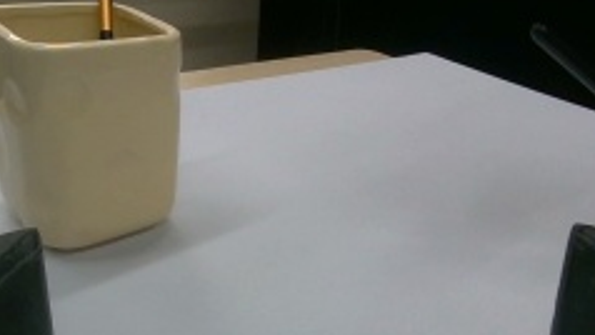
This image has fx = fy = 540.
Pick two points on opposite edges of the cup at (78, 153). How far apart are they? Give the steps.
Real span: about 13.5 cm
Edges: (78, 3), (78, 246)
Span in the image = 246 - 3 = 243 px
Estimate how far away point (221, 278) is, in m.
0.281
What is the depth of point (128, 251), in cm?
29.3
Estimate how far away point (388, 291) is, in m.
0.285
